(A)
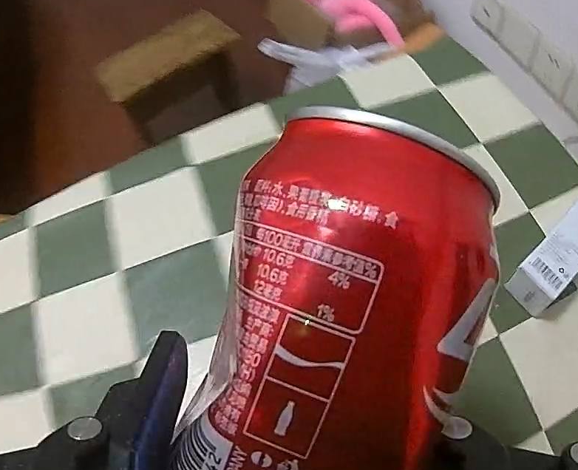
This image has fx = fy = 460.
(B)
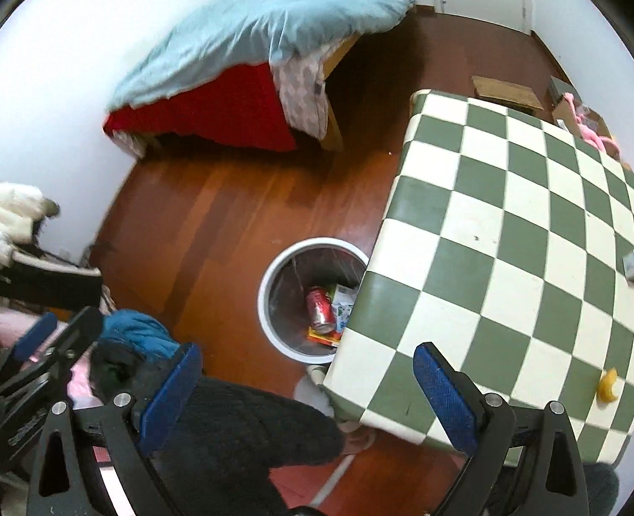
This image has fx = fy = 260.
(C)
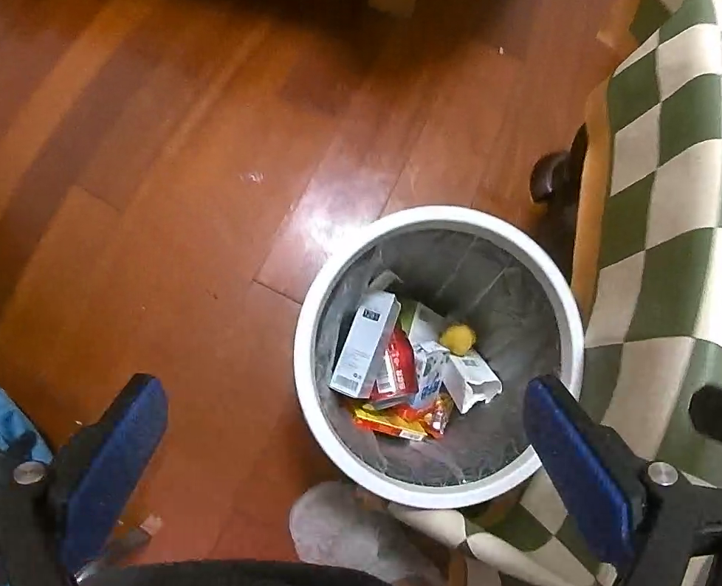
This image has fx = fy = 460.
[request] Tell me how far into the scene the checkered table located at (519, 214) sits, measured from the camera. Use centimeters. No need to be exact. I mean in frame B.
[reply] 27
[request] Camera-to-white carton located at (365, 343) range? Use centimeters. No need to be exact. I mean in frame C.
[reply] 44
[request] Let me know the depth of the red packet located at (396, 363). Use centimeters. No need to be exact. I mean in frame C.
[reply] 47
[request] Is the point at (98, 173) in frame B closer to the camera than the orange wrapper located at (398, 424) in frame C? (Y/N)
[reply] N
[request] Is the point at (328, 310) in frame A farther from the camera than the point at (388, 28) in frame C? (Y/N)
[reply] N
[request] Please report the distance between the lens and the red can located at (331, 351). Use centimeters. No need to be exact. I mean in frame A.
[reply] 7
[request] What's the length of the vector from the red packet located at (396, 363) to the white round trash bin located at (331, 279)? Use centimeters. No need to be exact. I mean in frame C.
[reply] 16
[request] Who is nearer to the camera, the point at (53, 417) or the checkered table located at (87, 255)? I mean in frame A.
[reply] point at (53, 417)
